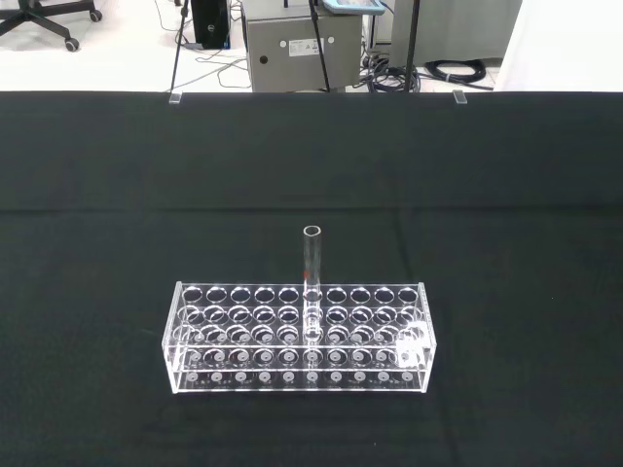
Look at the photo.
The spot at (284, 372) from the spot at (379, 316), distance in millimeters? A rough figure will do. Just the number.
114
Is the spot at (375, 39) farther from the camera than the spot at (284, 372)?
Yes
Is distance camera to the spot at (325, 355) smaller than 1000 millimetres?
Yes
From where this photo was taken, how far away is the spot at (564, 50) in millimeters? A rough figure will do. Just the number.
1556
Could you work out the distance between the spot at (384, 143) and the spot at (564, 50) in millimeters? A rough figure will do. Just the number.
884
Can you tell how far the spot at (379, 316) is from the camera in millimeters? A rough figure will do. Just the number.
625
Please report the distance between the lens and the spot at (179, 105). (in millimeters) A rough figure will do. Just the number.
1018
